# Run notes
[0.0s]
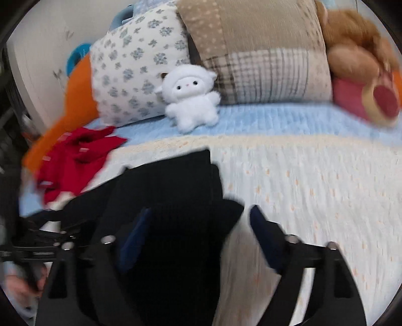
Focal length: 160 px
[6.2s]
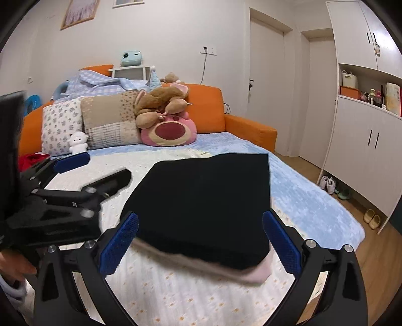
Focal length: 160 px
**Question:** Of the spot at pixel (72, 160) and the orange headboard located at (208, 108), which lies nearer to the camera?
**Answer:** The spot at pixel (72, 160)

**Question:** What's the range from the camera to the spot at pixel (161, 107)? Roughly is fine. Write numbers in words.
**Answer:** Eighty-nine centimetres

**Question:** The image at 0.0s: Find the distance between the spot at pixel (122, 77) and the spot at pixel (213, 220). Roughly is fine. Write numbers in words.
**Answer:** Forty-three centimetres

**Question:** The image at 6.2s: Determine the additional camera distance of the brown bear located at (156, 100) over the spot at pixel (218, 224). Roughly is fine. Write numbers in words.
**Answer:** Sixty-five centimetres

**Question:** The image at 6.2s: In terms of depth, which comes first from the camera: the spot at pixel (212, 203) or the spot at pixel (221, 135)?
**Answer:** The spot at pixel (212, 203)

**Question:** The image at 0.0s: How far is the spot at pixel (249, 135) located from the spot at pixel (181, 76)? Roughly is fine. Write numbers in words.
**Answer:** Twenty centimetres

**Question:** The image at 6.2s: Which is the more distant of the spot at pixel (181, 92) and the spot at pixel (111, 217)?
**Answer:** The spot at pixel (181, 92)

